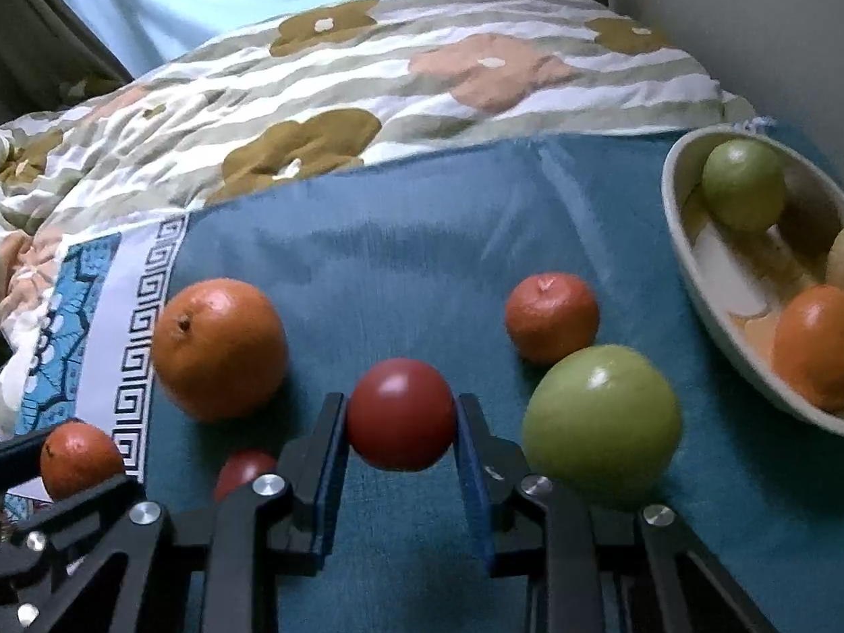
How far back from the lens is the red tomato at (402, 411)? (Unit: mm)

103

Camera-to-bowl range? (Unit: mm)

162

How wide is the red tomato at (402, 411) from the gripper's point of view? (Unit: mm)

29

i need the depth for the green apple at (604, 418)
(Unit: mm)

105

